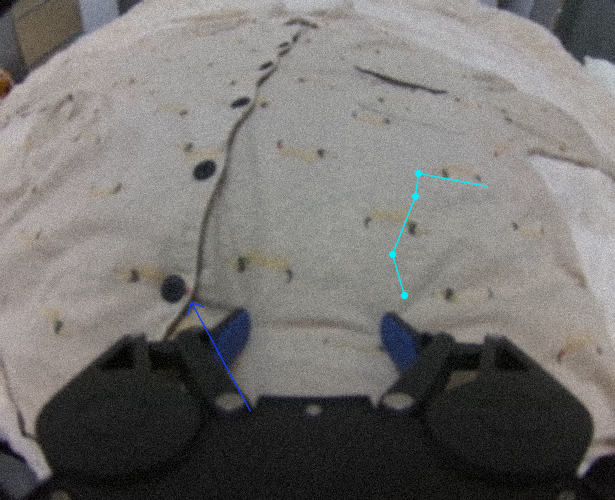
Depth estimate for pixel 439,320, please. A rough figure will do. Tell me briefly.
134 mm, roughly.
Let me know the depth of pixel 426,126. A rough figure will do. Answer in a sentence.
Pixel 426,126 sits about 212 mm away.
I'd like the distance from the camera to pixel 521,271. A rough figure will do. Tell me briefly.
About 147 mm.
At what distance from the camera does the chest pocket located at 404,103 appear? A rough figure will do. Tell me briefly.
Somewhere near 229 mm.
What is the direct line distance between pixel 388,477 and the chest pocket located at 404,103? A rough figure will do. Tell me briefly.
Around 274 mm, point to point.
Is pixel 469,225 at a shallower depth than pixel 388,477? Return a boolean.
false
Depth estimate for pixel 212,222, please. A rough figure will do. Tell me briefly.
147 mm, roughly.
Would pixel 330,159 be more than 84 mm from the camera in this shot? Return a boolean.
true
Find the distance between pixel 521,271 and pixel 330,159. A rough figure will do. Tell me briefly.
Roughly 145 mm in a straight line.
